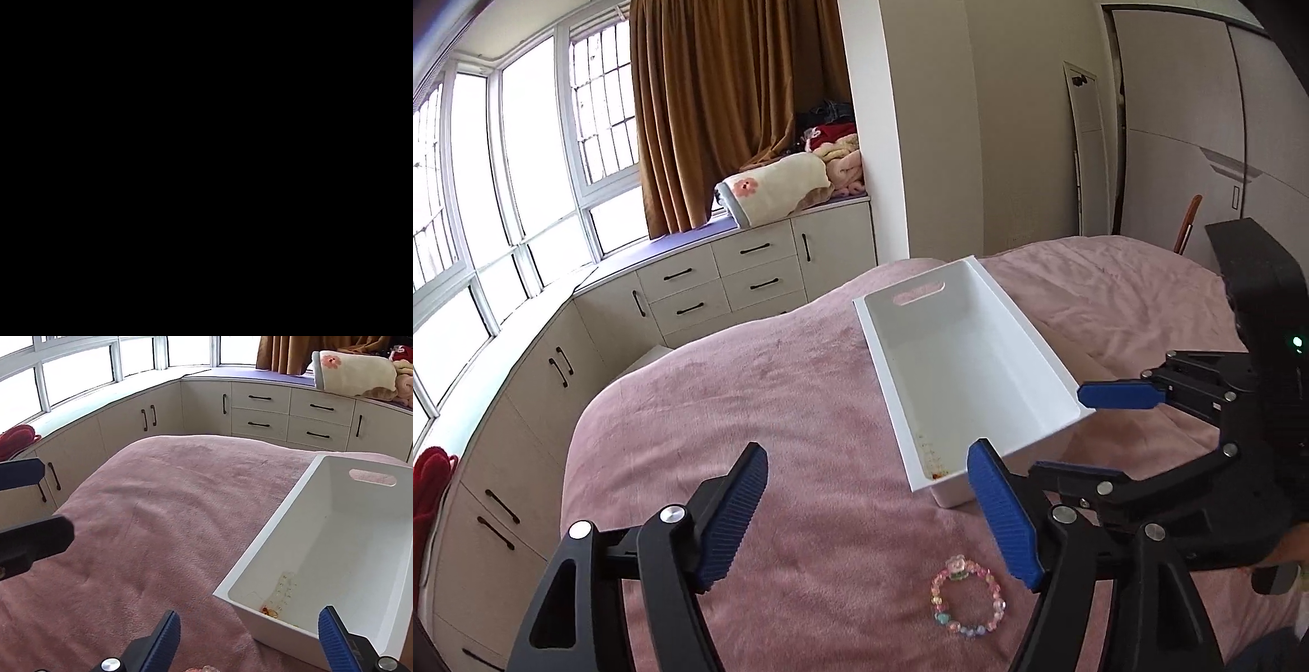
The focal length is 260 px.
Seen from the camera, which is farther off, the surface at (360,655) or the bed at (148,533)?
=> The bed at (148,533)
Tell me how far into the scene the surface at (386,539) sits, measured from the camera. Use centimetres.
=> About 32.6 centimetres
between the surface at (64,537) and the surface at (250,450) which is further from camera
=> The surface at (250,450)
Has the surface at (155,422) got more than 70 centimetres of space between it and the camera? (yes/no)
=> Yes
Find the distance between the surface at (321,500) and the camera. Use centimetres.
=> About 38.9 centimetres
Please tell me the depth of the surface at (265,391) as seen from the camera. Use centimetres.
=> About 137.2 centimetres
